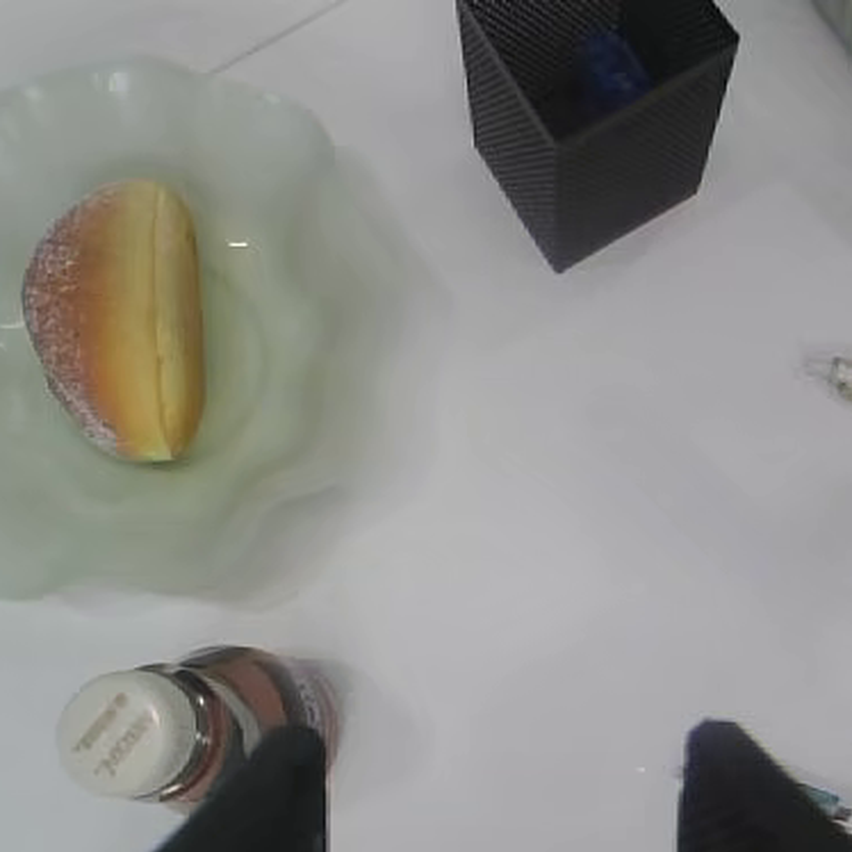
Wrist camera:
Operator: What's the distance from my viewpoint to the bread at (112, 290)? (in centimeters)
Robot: Close to 41.9 centimeters.
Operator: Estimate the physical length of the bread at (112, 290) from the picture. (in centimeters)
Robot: 10.6 centimeters or so.
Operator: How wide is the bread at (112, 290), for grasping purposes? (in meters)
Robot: I'd say 0.063 meters.
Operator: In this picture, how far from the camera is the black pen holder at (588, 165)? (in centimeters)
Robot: Maybe 38.8 centimeters.
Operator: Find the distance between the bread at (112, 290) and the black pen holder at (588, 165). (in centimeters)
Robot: Best guess: 18.1 centimeters.
